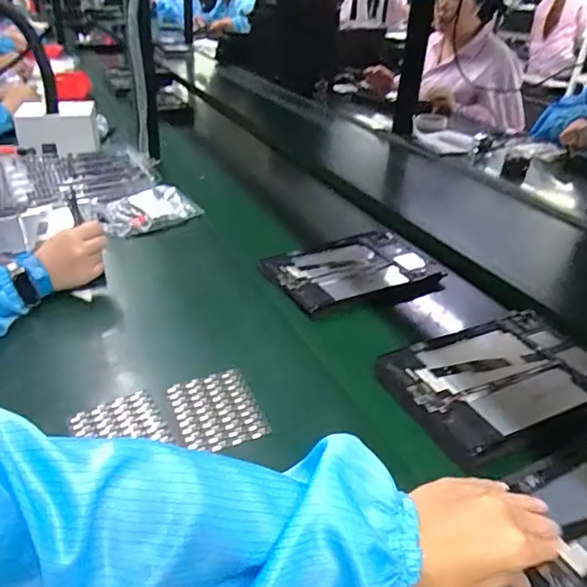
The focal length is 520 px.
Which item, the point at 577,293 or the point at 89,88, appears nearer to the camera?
the point at 577,293

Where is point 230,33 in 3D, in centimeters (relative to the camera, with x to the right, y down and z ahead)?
(-30.6, -124.8, 244.3)

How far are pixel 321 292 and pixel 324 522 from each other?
403mm

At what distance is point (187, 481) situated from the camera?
11.84 inches

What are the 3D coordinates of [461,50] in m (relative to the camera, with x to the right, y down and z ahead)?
(0.560, -0.812, 1.737)

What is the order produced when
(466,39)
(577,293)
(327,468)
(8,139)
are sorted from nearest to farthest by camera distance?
(327,468) → (577,293) → (8,139) → (466,39)

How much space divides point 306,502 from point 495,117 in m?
1.523

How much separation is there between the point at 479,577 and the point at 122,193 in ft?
2.621

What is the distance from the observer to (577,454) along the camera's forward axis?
1.555 feet

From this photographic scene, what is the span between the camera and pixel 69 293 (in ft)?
2.229

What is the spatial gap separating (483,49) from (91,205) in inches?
54.03

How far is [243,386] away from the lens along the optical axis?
541 millimetres

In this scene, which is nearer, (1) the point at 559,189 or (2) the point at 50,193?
(2) the point at 50,193

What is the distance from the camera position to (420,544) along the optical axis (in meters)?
0.342

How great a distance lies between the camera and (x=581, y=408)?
1.727 ft

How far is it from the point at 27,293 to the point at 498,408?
0.560 metres

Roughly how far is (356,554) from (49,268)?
508 mm

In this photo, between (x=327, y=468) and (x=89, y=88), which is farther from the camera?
(x=89, y=88)

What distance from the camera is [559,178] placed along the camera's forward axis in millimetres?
1253

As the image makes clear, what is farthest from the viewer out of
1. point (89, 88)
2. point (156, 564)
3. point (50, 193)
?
point (89, 88)

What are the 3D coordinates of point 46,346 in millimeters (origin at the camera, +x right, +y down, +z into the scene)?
(-294, 62, 607)

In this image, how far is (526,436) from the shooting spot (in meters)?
0.490

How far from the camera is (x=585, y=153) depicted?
1.231m
